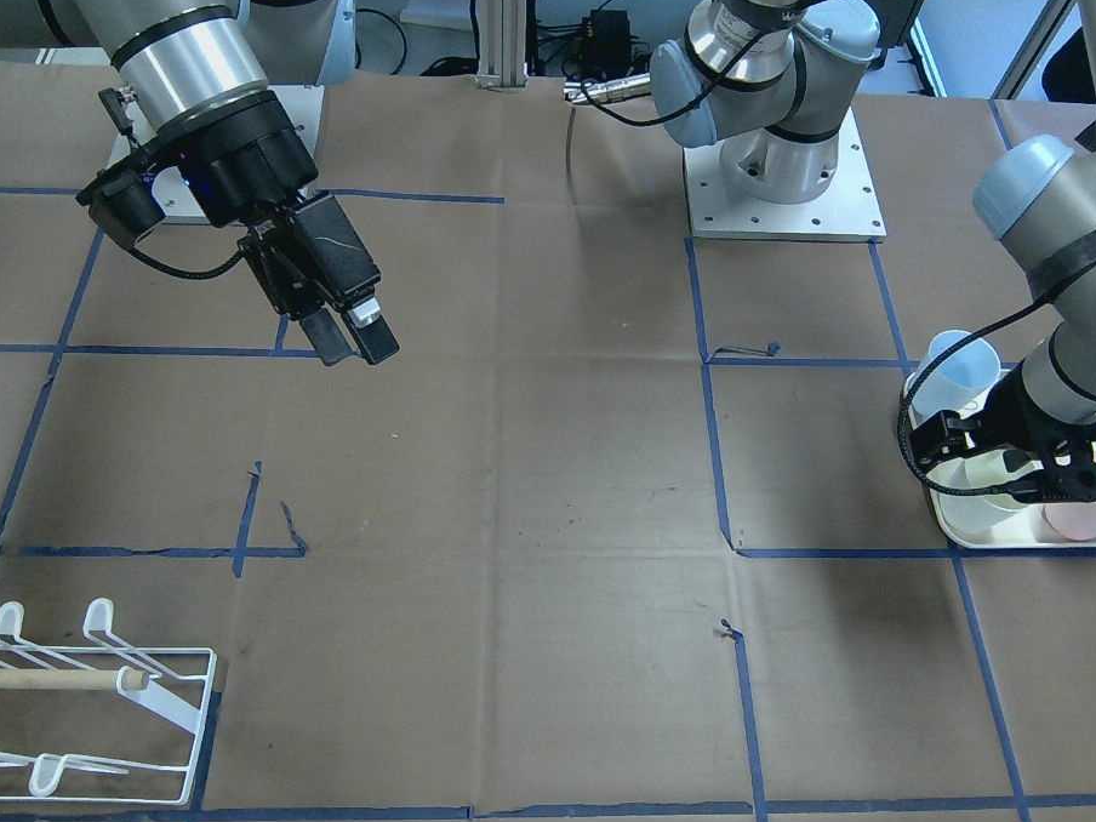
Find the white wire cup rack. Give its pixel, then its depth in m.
(98, 720), 0.757 m
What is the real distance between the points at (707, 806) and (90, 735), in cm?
55.0
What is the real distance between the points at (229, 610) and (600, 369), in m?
0.467
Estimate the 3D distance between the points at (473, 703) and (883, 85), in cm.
212.7
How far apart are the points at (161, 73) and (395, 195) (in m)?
0.620
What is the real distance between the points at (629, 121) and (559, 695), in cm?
75.6
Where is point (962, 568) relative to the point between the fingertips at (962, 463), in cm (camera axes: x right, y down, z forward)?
1.2, 10.8, 2.6
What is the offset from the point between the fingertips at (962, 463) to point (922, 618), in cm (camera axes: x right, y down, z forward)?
-4.1, 15.4, -0.4
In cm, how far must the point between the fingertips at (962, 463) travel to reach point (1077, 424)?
18.0
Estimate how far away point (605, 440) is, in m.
0.923
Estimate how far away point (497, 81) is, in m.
1.170
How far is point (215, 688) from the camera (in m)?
0.770
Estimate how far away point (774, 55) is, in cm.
87.0
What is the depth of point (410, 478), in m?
0.892
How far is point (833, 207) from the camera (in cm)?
109.6
